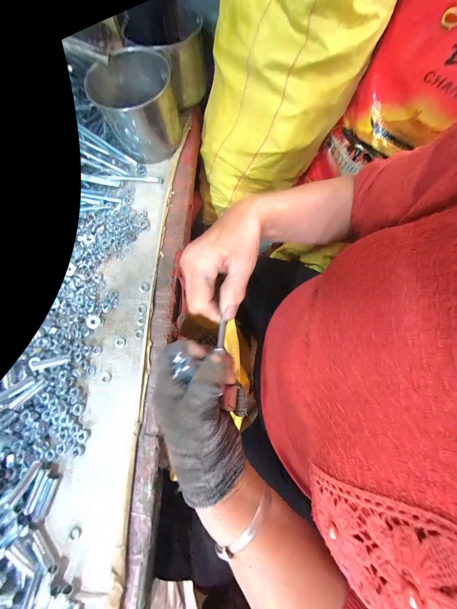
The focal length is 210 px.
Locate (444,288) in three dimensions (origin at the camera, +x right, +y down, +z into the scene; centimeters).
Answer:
(14.4, -1.1, 13.8)

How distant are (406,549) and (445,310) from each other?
13.7cm

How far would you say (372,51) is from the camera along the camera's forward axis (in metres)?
0.302

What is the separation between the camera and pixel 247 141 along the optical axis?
374 mm

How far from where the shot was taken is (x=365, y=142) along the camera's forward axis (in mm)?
349

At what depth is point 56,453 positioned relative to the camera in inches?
10.44

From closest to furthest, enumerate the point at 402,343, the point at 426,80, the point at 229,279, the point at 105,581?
the point at 402,343 → the point at 229,279 → the point at 105,581 → the point at 426,80

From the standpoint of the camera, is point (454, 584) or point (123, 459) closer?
point (454, 584)

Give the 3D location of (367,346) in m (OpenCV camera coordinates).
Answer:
(0.110, 0.034, 0.165)

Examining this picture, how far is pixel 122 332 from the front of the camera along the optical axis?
1.015 feet

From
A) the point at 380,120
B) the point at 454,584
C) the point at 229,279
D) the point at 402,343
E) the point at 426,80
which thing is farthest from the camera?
the point at 380,120

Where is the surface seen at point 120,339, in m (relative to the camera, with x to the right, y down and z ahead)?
(-0.160, 0.051, 0.306)

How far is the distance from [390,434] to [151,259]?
34.6 centimetres

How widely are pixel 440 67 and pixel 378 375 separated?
41.8 cm

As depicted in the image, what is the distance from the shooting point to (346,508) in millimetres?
141

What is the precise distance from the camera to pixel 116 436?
27.4cm

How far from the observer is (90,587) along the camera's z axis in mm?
232

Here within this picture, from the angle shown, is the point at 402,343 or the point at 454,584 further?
the point at 402,343

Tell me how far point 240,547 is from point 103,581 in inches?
7.88

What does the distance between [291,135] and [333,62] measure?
8.9 cm

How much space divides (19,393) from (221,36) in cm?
57.9

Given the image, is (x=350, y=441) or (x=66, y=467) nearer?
(x=350, y=441)

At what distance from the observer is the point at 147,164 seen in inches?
15.10
